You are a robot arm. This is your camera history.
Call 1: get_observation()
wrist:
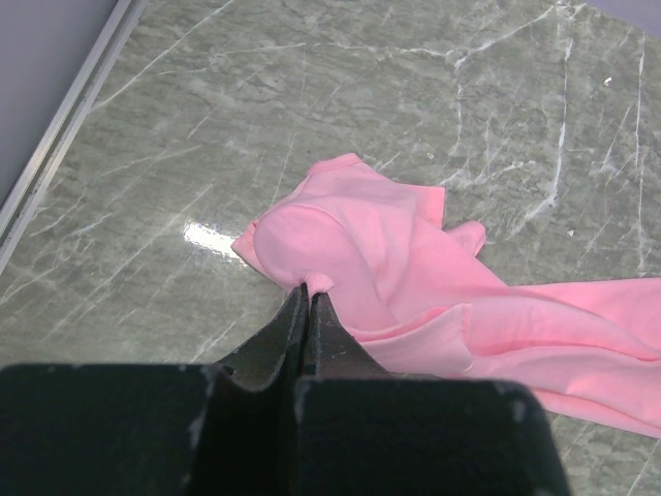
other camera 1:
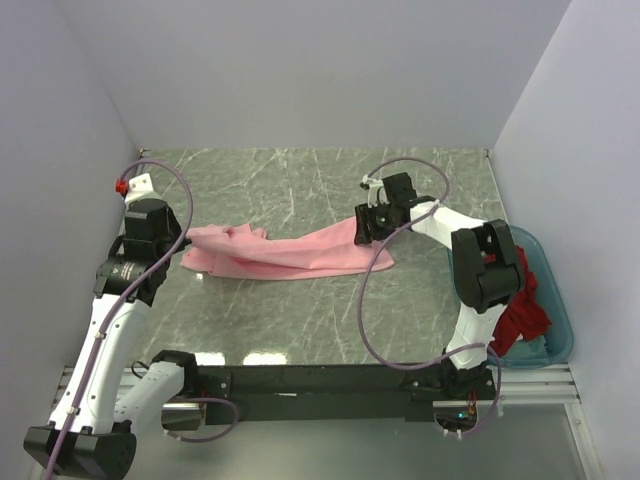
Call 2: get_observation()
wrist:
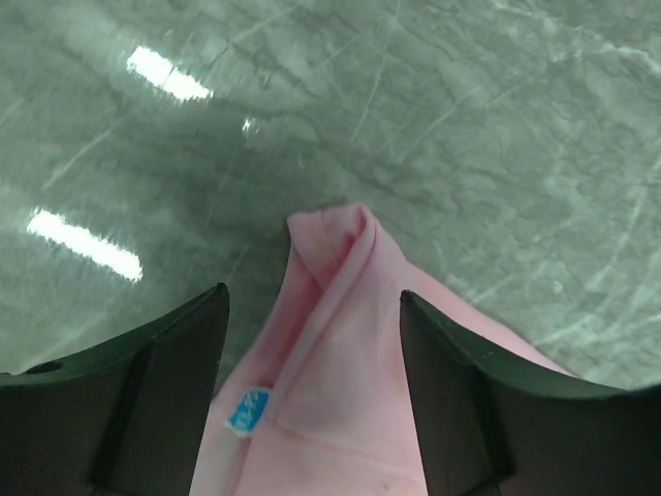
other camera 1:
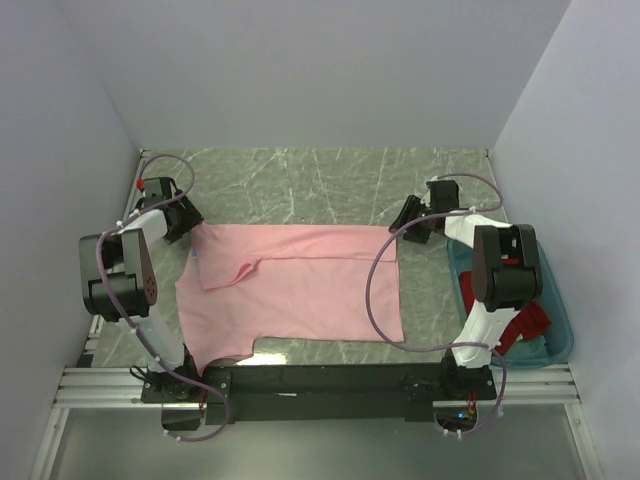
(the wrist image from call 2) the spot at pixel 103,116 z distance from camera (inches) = 5.5
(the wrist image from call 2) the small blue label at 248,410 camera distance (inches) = 7.2
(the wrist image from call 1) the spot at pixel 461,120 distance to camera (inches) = 17.2
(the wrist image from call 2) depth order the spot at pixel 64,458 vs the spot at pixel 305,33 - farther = spot at pixel 305,33
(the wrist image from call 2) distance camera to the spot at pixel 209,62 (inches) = 5.7
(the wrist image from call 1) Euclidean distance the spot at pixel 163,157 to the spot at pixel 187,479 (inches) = 15.4
